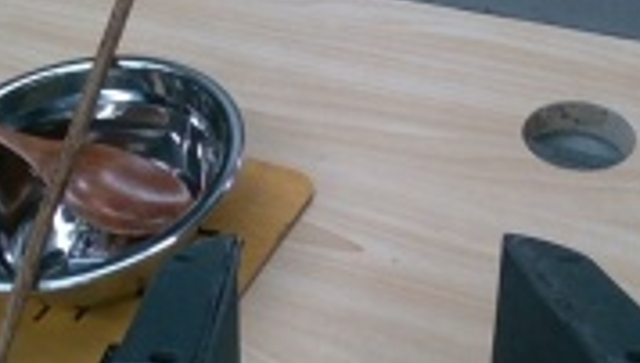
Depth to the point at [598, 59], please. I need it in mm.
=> Approximately 405 mm.
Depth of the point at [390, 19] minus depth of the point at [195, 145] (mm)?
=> Approximately 120 mm.
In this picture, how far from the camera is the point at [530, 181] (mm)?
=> Approximately 343 mm.
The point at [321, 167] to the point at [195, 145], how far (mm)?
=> Approximately 62 mm.
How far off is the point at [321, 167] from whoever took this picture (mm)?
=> Approximately 362 mm.
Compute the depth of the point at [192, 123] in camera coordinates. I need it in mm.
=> Approximately 332 mm.
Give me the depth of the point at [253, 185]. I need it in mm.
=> Approximately 350 mm.
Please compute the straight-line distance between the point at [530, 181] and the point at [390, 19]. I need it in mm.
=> Approximately 149 mm.
